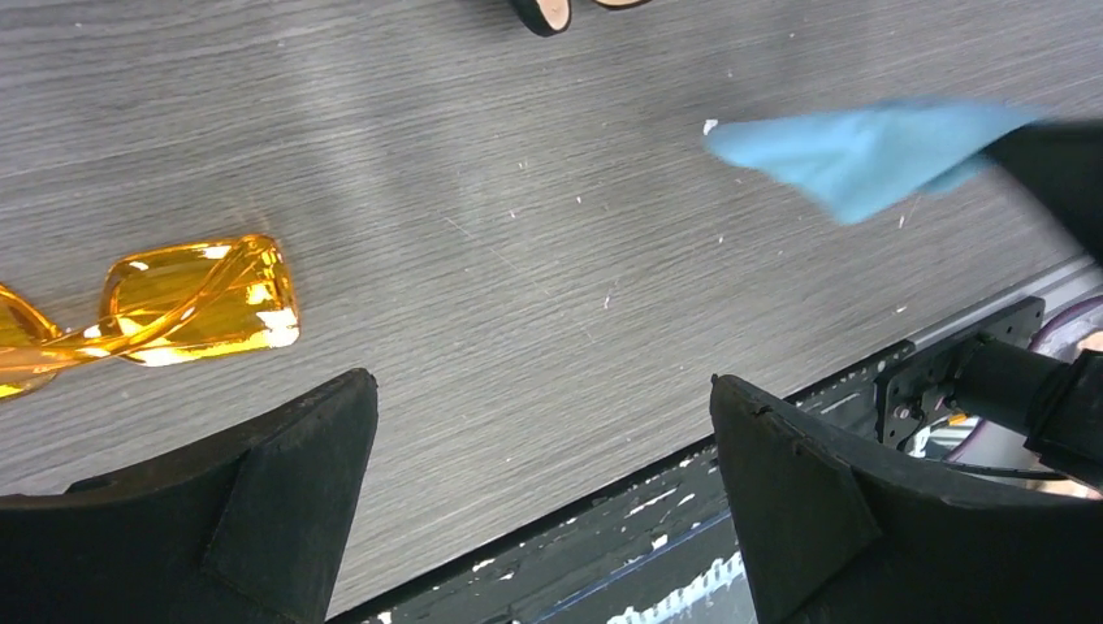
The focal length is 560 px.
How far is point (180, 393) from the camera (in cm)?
22.2
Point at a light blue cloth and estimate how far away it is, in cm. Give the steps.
Location: (863, 156)
Edge pixels: (868, 108), (882, 208)
Apparent size = sqrt((882 - 868)**2 + (208 - 108)**2) = 101 px
Physical size ~ 4.1 cm
Distance = focal length * physical size / apparent size = 560 * 4.1 / 101 = 22.7 cm
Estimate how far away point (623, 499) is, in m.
0.35
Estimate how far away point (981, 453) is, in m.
0.53
